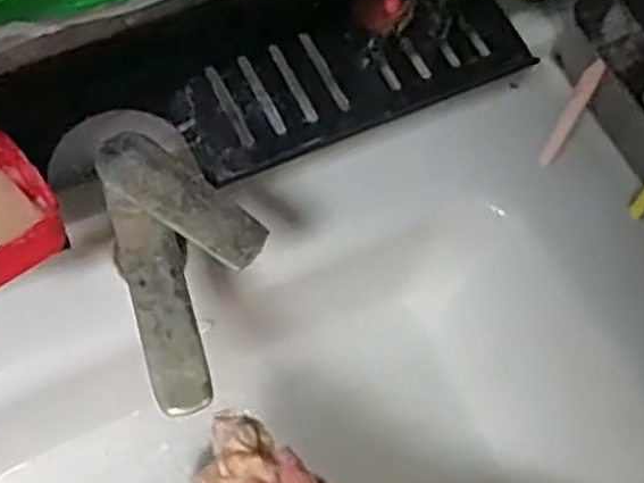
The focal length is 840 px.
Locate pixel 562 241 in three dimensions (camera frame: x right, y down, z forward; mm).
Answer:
(207, 0, 743)

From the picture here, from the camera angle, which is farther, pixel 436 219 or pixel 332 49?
pixel 436 219

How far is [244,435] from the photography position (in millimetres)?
531

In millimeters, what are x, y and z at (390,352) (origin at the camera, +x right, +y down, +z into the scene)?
(62, 102, 772)

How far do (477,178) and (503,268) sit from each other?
0.270 ft

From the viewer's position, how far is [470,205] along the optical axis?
0.750 metres

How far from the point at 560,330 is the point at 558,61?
240 millimetres

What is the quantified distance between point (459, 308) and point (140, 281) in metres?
0.341

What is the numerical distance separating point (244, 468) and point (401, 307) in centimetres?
29.7

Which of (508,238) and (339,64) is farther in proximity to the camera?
(508,238)

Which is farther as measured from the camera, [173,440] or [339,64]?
[173,440]

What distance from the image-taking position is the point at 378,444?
76.7 centimetres

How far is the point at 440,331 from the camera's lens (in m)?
0.771

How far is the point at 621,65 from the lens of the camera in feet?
1.695

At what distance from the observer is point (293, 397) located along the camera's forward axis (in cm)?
75.4

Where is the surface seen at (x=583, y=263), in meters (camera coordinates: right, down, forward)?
(0.223, 0.019, 0.738)

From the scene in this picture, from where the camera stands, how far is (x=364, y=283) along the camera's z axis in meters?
0.763

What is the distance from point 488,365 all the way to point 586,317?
0.094 m

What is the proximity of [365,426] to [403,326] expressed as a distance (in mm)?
98

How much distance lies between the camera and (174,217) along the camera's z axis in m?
0.512

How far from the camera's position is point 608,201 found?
2.430 feet
